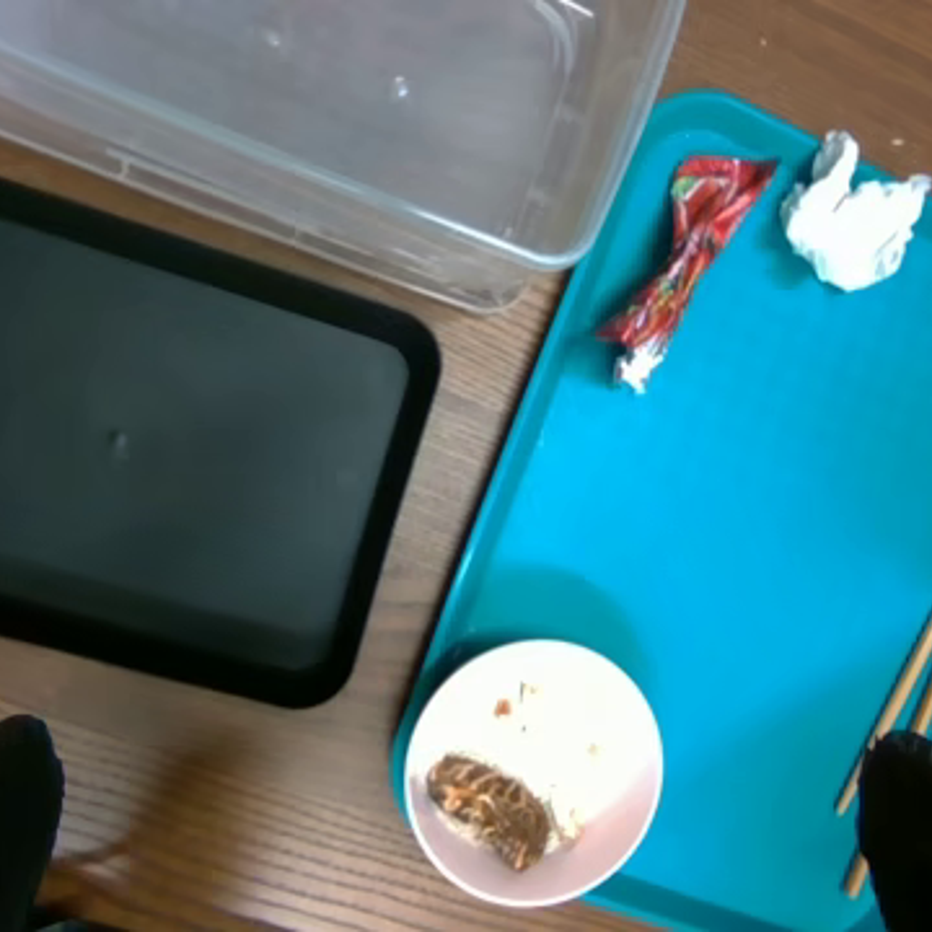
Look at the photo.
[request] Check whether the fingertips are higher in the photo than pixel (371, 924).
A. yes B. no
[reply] A
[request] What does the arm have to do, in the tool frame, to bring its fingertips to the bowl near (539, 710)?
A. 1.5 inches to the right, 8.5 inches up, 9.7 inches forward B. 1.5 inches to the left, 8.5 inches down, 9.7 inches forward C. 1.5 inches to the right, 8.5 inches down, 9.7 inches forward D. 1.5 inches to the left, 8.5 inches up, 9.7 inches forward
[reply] C
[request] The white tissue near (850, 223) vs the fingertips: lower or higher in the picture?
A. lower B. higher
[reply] B
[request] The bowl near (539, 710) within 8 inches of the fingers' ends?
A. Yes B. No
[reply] B
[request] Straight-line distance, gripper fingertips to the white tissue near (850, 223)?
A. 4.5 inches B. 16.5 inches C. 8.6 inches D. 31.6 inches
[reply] B
